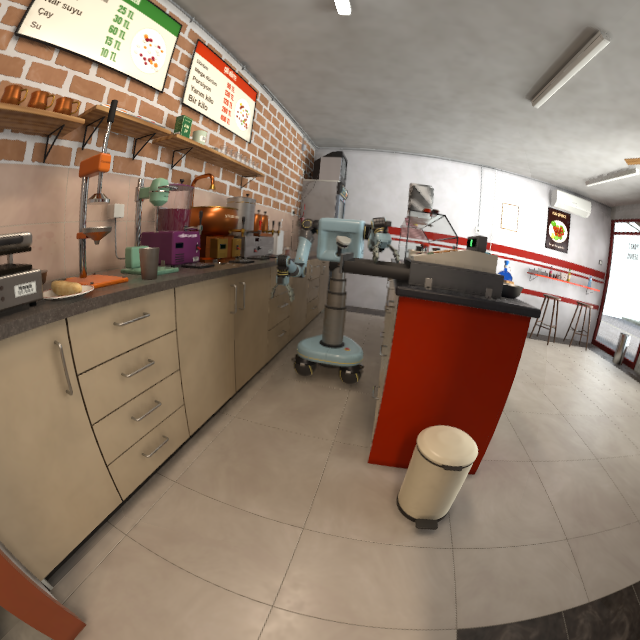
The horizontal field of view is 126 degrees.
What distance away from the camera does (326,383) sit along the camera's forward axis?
2134 mm

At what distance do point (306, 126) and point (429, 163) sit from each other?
1.999 meters

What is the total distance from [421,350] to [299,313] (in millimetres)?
1864

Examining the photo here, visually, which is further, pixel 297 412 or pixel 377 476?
pixel 297 412

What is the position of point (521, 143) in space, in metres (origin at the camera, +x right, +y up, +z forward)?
(2.458, 2.153, 2.474)

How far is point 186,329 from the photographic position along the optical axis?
1.164 m

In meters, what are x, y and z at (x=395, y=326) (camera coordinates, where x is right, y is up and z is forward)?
(0.300, -0.026, 1.128)

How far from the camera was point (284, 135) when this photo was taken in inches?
118.03

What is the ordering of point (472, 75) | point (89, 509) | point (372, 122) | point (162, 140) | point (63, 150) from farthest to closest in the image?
point (372, 122) → point (472, 75) → point (162, 140) → point (63, 150) → point (89, 509)

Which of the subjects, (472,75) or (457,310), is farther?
(472,75)

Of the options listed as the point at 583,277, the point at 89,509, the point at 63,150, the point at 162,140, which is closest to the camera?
the point at 89,509

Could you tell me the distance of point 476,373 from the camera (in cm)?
109.1

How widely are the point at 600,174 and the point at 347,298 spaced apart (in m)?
4.492

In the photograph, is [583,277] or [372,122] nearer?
[372,122]

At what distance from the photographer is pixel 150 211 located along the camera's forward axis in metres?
1.409

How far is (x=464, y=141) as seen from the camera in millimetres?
2982

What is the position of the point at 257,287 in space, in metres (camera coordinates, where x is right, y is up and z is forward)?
(-0.402, 0.209, 1.828)

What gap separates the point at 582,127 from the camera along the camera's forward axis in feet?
5.028

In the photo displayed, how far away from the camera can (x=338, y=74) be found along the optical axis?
76.71 inches

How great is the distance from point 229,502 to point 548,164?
492.2 centimetres

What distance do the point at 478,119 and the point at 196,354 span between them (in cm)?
341.2

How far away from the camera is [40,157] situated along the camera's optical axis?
0.651 meters

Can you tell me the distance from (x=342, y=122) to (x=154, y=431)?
3772mm
